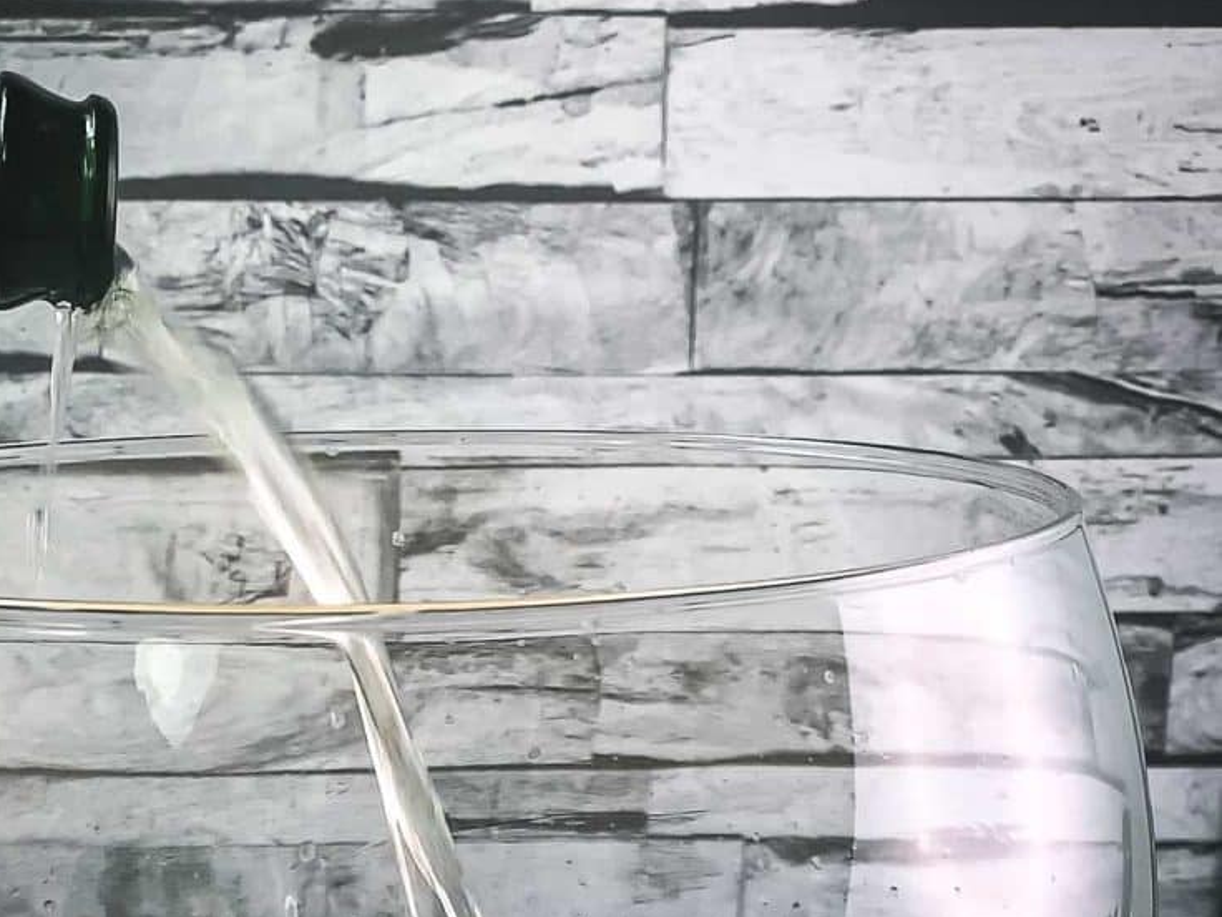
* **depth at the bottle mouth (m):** 0.491
